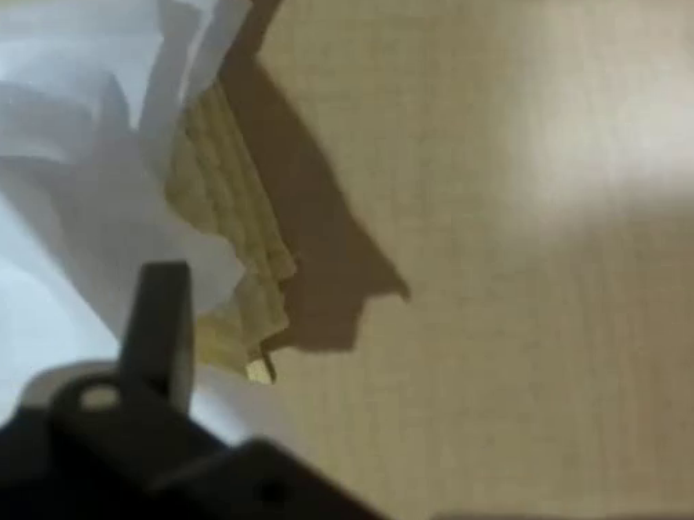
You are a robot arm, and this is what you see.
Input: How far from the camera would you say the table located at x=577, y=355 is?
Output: Approximately 0.421 m.
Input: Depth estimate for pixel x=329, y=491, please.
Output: Roughly 0.093 m from the viewpoint.
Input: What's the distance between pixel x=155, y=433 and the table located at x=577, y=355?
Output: Around 0.332 m.
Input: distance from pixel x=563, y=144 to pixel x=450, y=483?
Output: roughly 0.145 m
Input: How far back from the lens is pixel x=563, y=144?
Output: I'd say 0.404 m.
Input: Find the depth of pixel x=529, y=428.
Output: Around 0.424 m.
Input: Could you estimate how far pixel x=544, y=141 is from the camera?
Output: Roughly 0.403 m from the viewpoint.
